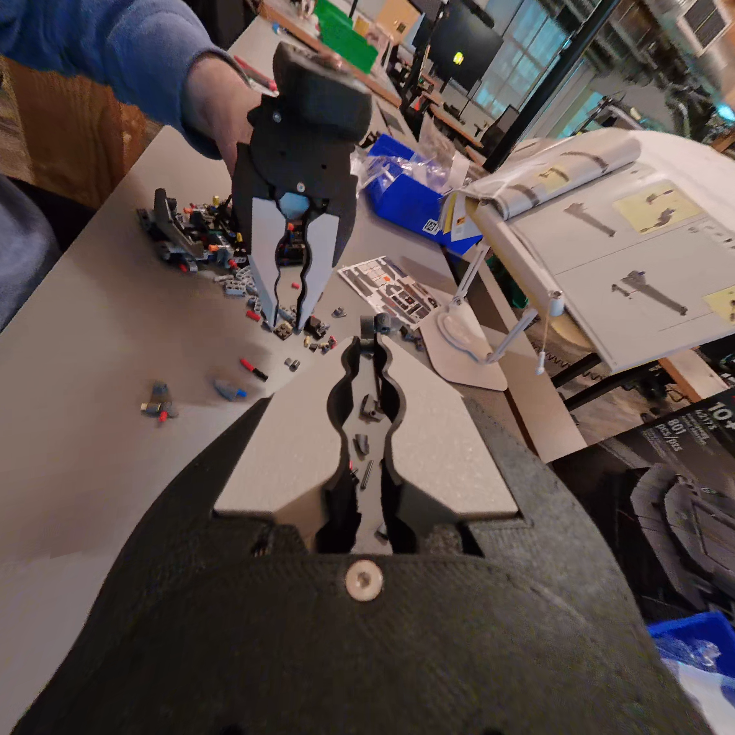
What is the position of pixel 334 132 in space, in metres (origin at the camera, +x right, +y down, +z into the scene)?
(-0.017, -0.123, 0.161)

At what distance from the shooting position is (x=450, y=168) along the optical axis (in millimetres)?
652

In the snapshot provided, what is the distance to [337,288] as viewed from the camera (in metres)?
0.46

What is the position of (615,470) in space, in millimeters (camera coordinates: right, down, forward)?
(319, 132, 397)

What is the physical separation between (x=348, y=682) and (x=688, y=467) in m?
0.47

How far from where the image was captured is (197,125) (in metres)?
0.28

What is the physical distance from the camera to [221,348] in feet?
1.02

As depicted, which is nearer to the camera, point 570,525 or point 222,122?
point 570,525

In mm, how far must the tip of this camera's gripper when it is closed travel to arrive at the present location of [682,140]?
692

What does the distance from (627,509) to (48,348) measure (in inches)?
24.12

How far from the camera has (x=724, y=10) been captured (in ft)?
11.49

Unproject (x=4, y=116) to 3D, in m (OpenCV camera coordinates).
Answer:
(-1.553, -1.074, 1.319)

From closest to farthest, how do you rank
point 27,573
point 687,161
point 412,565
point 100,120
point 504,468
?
point 412,565 → point 504,468 → point 27,573 → point 687,161 → point 100,120

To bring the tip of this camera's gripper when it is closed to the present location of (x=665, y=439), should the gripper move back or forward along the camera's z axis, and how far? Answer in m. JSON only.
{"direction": "forward", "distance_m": 0.207}

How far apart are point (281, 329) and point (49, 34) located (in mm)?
309

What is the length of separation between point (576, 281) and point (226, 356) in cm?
40.5

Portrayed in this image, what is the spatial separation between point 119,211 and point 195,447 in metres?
0.29

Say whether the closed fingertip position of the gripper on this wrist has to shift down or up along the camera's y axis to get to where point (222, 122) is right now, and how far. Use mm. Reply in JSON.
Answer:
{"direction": "up", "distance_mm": 189}

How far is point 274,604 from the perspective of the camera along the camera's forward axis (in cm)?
4.7

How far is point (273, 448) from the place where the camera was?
0.254 ft

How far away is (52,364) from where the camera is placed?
0.23 m

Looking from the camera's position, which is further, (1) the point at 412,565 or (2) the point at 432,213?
(2) the point at 432,213

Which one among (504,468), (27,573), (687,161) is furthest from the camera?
(687,161)

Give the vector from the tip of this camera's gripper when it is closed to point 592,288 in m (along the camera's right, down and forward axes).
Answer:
(0.262, -0.078, 0.207)

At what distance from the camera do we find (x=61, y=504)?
0.19 m

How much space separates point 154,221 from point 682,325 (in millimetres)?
572

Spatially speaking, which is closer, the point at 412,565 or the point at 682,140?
the point at 412,565
